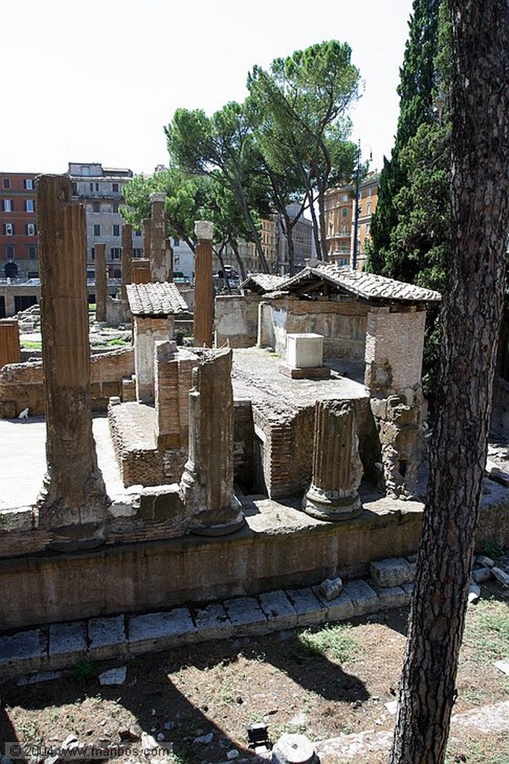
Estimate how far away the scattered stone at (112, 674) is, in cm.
560.2
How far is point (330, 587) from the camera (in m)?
6.855
